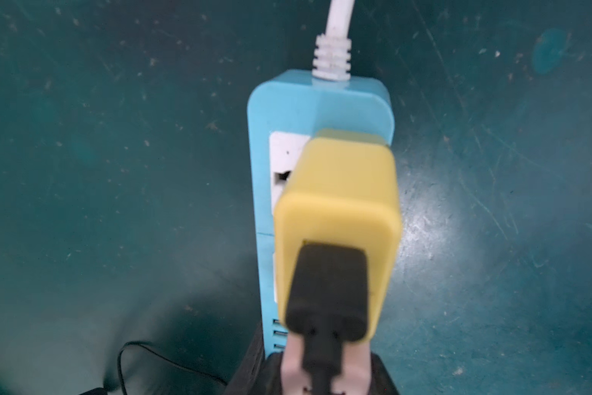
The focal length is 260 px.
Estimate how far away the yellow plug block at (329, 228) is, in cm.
6.7
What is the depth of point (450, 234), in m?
0.151
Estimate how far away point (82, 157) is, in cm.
15.8
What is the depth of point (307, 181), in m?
0.066
